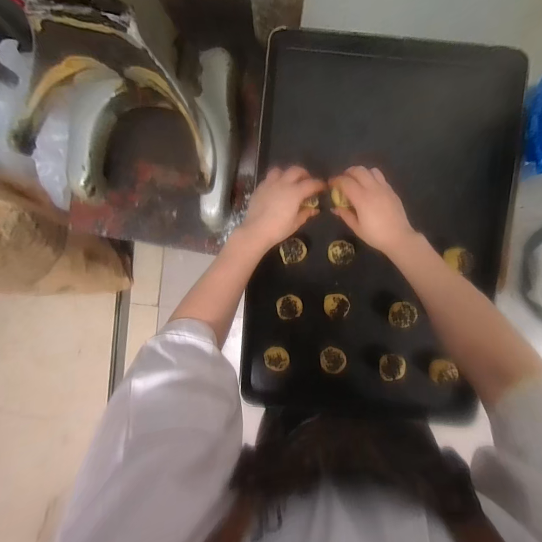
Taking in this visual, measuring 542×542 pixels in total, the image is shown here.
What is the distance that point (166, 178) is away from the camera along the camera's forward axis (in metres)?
0.89

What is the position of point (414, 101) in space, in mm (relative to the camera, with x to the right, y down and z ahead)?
(228, -266, 493)

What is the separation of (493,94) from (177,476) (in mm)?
609

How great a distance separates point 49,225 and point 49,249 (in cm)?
6.8

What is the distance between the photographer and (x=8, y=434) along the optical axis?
1.39 metres

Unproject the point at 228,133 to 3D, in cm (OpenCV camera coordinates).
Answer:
(-9.4, -31.6, 76.8)

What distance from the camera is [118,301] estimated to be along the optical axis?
1.41m

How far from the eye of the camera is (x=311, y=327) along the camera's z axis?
0.61m

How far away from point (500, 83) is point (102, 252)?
3.969ft

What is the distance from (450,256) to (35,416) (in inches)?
67.67

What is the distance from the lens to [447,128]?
18.92 inches

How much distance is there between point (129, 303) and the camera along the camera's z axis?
4.621 feet

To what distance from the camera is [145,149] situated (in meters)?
0.87

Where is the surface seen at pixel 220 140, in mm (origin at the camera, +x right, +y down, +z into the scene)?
(-110, -297, 757)

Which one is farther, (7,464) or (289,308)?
(7,464)

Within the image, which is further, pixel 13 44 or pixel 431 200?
pixel 13 44

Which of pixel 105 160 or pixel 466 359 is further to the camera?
pixel 105 160

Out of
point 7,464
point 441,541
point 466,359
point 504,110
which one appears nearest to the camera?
point 441,541

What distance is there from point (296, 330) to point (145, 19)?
60.9 cm

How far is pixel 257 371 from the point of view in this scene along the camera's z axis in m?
0.57

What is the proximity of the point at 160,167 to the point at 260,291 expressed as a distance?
0.50 metres

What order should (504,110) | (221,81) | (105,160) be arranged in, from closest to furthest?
(504,110), (221,81), (105,160)

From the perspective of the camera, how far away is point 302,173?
0.47 m
